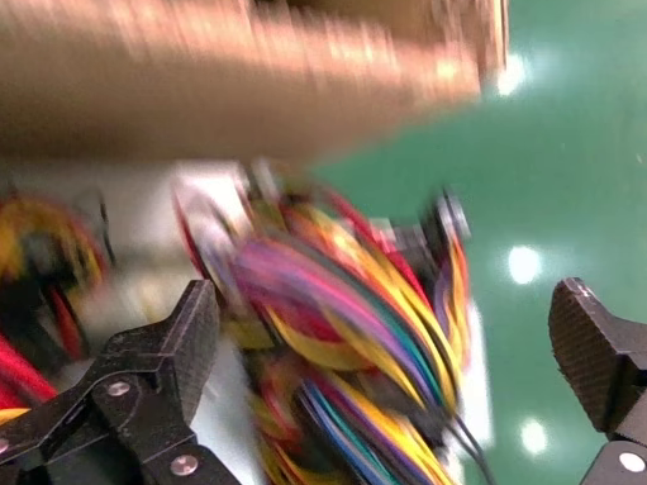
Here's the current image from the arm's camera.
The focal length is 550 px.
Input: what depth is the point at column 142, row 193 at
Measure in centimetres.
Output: 27.0
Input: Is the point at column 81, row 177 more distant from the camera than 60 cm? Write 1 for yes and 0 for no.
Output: 0
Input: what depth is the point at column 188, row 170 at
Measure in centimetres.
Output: 28.4
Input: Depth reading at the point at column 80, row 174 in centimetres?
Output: 25.4
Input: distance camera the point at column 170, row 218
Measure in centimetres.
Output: 27.6
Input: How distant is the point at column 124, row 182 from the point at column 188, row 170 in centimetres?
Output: 3.2
